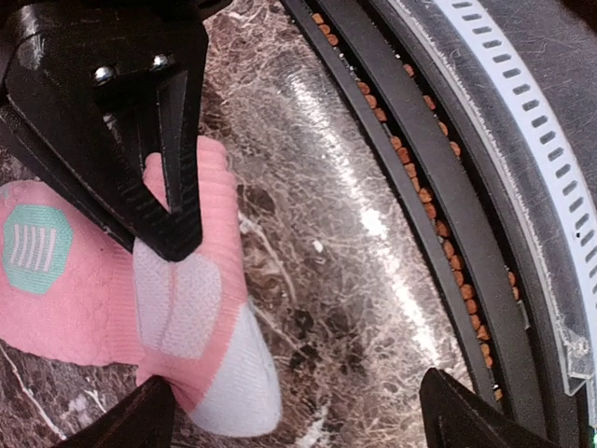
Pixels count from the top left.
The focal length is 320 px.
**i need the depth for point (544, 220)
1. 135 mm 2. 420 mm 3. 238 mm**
1

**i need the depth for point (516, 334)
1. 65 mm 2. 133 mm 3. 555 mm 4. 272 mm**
2

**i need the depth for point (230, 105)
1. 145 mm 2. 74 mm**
1

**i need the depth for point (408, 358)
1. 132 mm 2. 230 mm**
1

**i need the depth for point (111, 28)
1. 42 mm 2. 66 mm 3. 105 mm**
2

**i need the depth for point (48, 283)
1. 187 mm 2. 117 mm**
2

